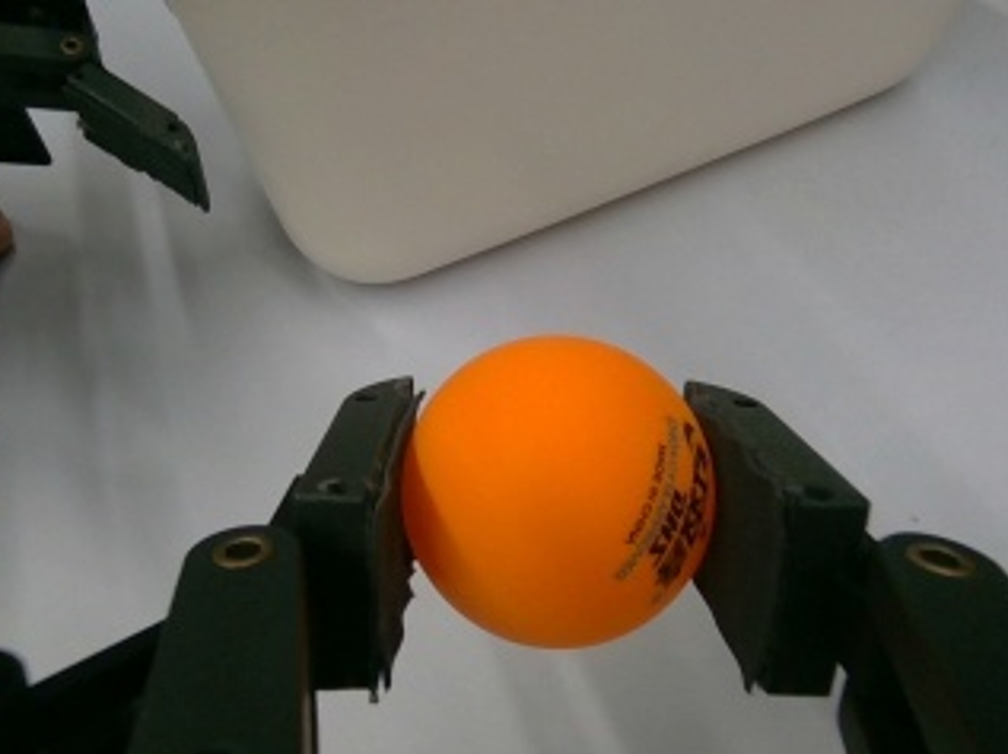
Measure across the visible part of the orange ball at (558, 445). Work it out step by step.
Real size ≈ 3.1 cm
Edge pixels: (558, 338), (558, 644)
Apparent size = 644 - 338 = 306 px
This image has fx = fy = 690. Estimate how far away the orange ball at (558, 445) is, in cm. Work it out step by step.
Depth = focal length · real size / apparent size = 690 · 3.1 / 306 = 7.0 cm
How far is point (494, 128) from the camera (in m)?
0.185
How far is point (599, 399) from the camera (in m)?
0.068
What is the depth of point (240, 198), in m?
0.263
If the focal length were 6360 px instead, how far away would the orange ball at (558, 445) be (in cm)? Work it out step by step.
Depth = focal length · real size / apparent size = 6360 · 3.1 / 306 = 64.4 cm
